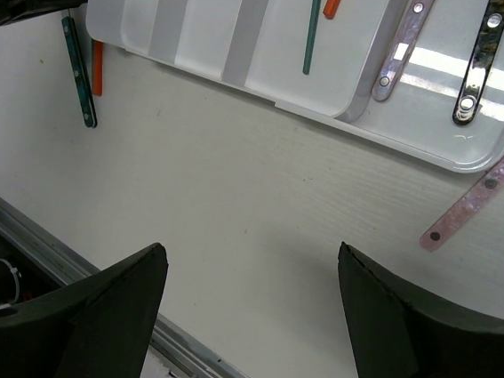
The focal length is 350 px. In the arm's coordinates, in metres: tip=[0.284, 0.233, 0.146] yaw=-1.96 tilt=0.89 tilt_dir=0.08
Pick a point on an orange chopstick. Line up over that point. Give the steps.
Orange chopstick: pixel (326, 12)
Spot straight below the gripper: (343, 216)
Error right in the picture ≈ -0.011 m
Error up in the picture ≈ 0.143 m
Picture right, in the arm's axes = (cos(yaw), sin(yaw)) = (cos(-1.96), sin(-1.96)) = (-0.379, -0.925)
Picture up, in the arm's axes = (-sin(yaw), cos(yaw)) = (0.925, -0.379)
Move = error right × picture right + error up × picture up = -0.011 × (-0.379, -0.925) + 0.143 × (0.925, -0.379) = (0.136, -0.044) m
Target = tip + move = (0.284, 0.233) + (0.136, -0.044) = (0.420, 0.189) m
Length of the move = √(0.136² + (-0.044)²) = 0.143 m
Lined up to begin with (within 0.02 m)? 0.143 ≥ 0.02, so no
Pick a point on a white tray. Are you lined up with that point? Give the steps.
White tray: pixel (242, 42)
Spot straight below the gripper: (343, 216)
Error right in the picture ≈ -0.074 m
Error up in the picture ≈ 0.130 m
Picture right, in the arm's axes = (cos(yaw), sin(yaw)) = (cos(-1.96), sin(-1.96)) = (-0.379, -0.925)
Picture up, in the arm's axes = (-sin(yaw), cos(yaw)) = (0.925, -0.379)
Move = error right × picture right + error up × picture up = -0.074 × (-0.379, -0.925) + 0.130 × (0.925, -0.379) = (0.148, 0.019) m
Target = tip + move = (0.284, 0.233) + (0.148, 0.019) = (0.432, 0.252) m
Length of the move = √(0.148² + 0.019²) = 0.149 m
Lined up (within 0.02 m)? 0.149 ≥ 0.02, so no
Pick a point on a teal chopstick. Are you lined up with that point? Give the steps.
Teal chopstick: pixel (307, 67)
Spot straight below the gripper: (343, 216)
Error right in the picture ≈ -0.028 m
Error up in the picture ≈ 0.110 m
Picture right, in the arm's axes = (cos(yaw), sin(yaw)) = (cos(-1.96), sin(-1.96)) = (-0.379, -0.925)
Picture up, in the arm's axes = (-sin(yaw), cos(yaw)) = (0.925, -0.379)
Move = error right × picture right + error up × picture up = -0.028 × (-0.379, -0.925) + 0.110 × (0.925, -0.379) = (0.112, -0.016) m
Target = tip + move = (0.284, 0.233) + (0.112, -0.016) = (0.396, 0.217) m
Length of the move = √(0.112² + (-0.016)²) = 0.113 m
Lined up (within 0.02 m)? 0.113 ≥ 0.02, so no
